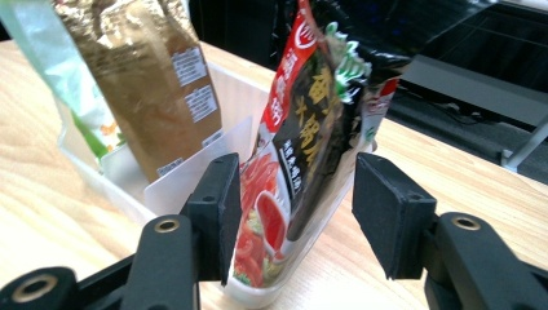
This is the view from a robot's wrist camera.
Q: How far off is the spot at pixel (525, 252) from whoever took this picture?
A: ~0.275 m
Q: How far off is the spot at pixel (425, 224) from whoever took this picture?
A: ~0.071 m
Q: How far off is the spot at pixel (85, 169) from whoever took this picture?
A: ~0.217 m
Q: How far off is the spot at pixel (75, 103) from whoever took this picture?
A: ~0.228 m
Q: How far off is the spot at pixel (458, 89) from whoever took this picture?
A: ~1.438 m
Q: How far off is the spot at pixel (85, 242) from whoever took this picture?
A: ~0.224 m
